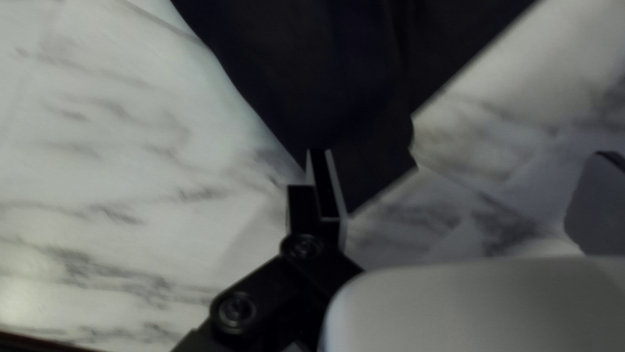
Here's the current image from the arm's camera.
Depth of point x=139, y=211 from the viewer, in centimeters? 28.3 cm
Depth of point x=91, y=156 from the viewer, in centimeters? 25.2 cm
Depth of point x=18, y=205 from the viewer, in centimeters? 26.0 cm
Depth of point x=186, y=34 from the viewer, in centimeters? 22.2 cm
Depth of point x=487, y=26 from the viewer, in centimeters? 25.1 cm
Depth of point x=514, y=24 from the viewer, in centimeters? 25.9 cm
